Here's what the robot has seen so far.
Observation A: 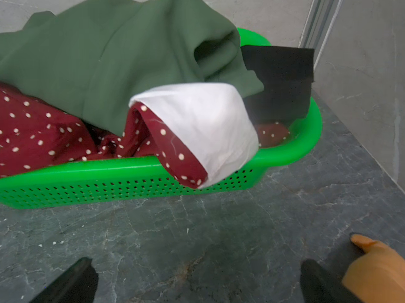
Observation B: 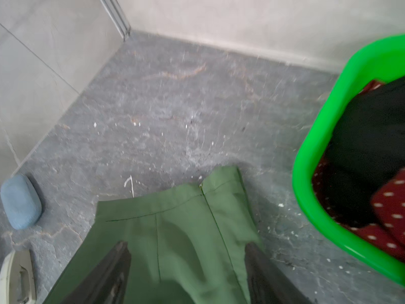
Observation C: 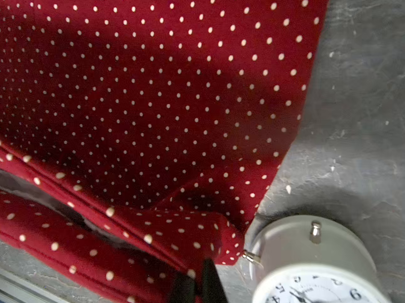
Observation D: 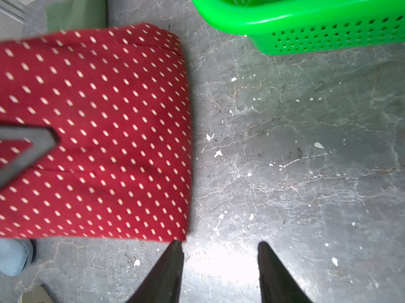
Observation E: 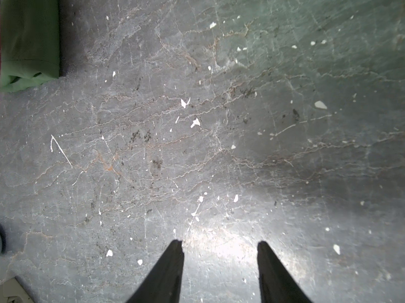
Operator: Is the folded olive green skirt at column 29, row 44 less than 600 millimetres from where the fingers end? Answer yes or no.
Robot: yes
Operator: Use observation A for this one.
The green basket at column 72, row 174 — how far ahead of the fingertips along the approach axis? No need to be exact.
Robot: ~67 millimetres
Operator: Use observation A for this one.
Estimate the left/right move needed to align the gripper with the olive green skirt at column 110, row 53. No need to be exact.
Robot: 68 millimetres left
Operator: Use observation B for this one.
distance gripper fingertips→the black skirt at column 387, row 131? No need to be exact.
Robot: ~242 millimetres
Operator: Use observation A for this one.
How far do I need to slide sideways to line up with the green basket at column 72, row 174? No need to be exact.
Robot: 94 millimetres left
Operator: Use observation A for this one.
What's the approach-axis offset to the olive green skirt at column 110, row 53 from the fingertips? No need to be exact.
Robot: ~107 millimetres
